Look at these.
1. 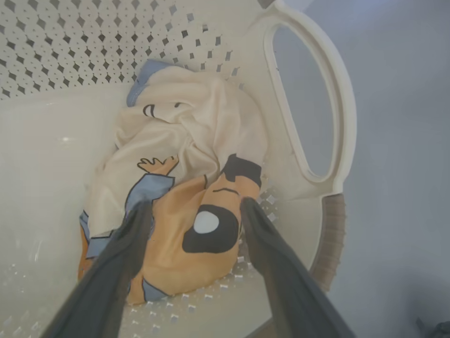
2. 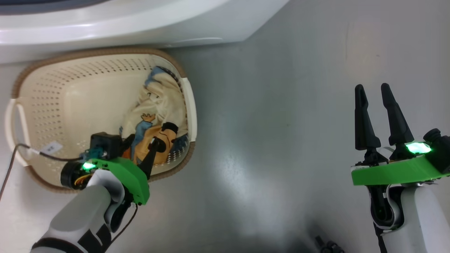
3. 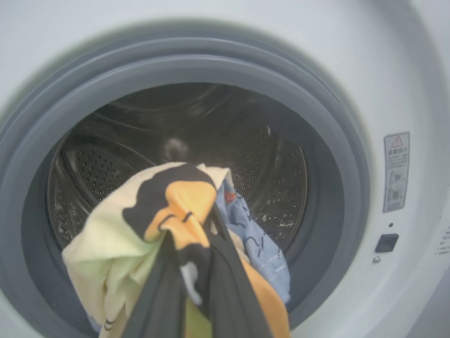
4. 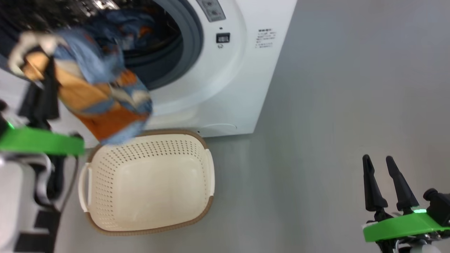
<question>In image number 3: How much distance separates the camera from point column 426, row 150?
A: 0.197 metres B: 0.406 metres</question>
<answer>A</answer>
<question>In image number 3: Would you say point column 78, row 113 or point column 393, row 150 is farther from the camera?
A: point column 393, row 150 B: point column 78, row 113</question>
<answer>A</answer>
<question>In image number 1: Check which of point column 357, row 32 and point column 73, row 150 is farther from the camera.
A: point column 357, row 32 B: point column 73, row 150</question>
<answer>A</answer>
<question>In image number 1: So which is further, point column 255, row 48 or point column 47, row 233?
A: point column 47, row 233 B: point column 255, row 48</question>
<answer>A</answer>
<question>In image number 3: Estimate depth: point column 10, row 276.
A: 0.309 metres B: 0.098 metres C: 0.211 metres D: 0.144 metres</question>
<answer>D</answer>
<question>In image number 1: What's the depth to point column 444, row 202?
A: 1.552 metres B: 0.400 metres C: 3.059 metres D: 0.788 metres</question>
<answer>B</answer>
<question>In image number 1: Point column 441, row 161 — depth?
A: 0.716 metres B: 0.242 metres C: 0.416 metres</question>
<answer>C</answer>
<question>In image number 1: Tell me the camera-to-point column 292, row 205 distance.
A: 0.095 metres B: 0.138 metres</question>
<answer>B</answer>
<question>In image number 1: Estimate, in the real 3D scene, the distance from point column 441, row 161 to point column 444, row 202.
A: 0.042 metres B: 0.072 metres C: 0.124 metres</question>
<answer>B</answer>
